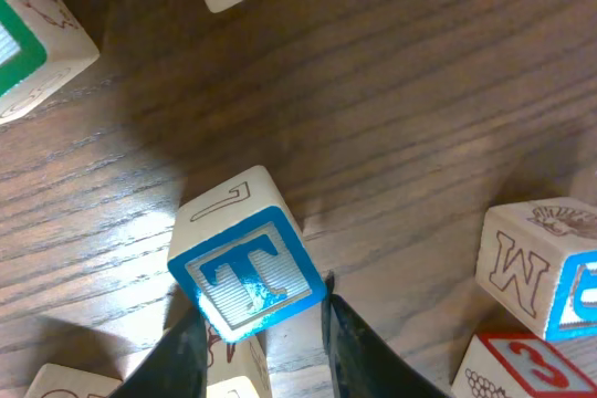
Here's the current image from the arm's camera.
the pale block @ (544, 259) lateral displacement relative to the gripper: Right 3 inches.
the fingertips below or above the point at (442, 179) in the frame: Below.
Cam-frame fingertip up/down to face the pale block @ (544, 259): Up.
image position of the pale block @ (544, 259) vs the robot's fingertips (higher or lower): Higher.
